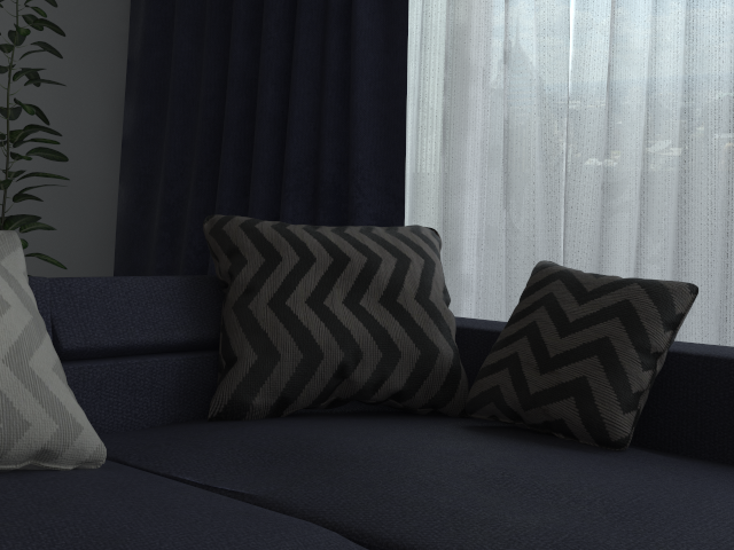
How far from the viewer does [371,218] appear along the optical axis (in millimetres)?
3421

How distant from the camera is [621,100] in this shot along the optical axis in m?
2.80

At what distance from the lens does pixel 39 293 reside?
2017 mm

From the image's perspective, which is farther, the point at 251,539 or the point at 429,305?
the point at 429,305

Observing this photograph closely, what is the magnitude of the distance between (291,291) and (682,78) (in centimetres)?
124

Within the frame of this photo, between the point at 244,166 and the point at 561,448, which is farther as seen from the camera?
the point at 244,166

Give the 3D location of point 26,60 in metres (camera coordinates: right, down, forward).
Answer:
(-1.35, -0.86, 4.08)

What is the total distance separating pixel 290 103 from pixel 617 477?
2.27 m

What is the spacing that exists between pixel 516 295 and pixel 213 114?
1561 mm

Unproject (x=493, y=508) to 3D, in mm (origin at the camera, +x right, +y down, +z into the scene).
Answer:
(187, 338, 1521)

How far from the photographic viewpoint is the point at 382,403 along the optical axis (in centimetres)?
231

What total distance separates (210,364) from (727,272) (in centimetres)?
134

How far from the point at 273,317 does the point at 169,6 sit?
8.02 feet

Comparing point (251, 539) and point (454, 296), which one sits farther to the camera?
point (454, 296)

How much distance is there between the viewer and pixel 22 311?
1.78 m

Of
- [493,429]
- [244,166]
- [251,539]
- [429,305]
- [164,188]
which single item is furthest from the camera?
[164,188]

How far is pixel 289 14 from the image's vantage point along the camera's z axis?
3.71m

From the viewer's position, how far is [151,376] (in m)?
2.16

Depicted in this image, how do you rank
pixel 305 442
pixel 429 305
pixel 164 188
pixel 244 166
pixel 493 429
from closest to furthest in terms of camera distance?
1. pixel 305 442
2. pixel 493 429
3. pixel 429 305
4. pixel 244 166
5. pixel 164 188

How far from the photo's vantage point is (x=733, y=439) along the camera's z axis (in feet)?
6.43

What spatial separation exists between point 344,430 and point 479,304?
1247 millimetres

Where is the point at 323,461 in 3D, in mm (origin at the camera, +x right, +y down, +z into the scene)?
(-71, 314, 1791)

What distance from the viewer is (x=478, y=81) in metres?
3.23
